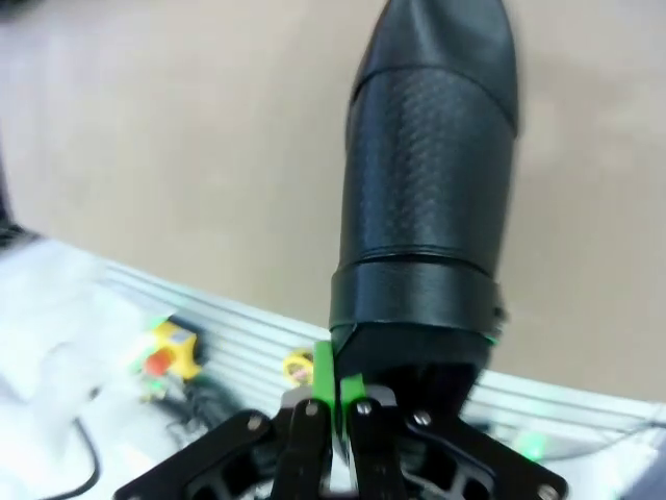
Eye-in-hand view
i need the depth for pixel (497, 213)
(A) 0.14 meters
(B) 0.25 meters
A
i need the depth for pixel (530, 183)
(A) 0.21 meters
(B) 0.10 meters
A
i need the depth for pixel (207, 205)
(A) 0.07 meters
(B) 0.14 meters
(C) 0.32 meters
C
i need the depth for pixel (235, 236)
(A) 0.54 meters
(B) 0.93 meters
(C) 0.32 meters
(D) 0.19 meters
C
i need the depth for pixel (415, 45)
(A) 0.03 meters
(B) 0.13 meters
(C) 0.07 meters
B
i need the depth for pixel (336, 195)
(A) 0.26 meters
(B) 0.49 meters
A
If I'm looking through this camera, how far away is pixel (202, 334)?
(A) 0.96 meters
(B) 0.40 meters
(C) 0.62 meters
C
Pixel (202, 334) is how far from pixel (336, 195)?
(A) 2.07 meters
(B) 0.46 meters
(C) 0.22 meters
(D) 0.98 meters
B
